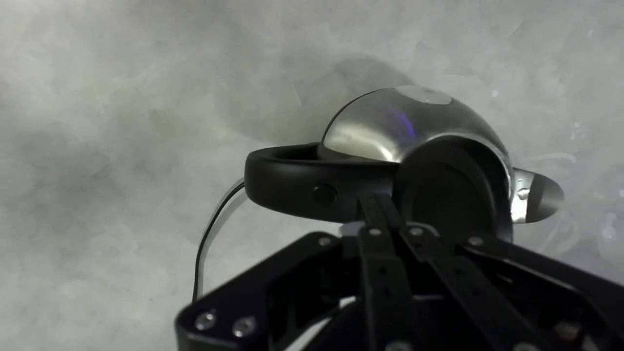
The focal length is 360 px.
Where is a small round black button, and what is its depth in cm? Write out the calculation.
Position in the image: (324, 194)
Edges: (312, 194), (336, 194)
Size in pixels = 336 - 312 = 24 px
Real size ≈ 1.5 cm
Distance = focal length * real size / size in pixels = 360 * 1.5 / 24 = 22.5 cm
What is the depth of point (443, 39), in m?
0.415
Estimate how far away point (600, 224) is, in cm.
45.8
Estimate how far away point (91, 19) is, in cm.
41.9
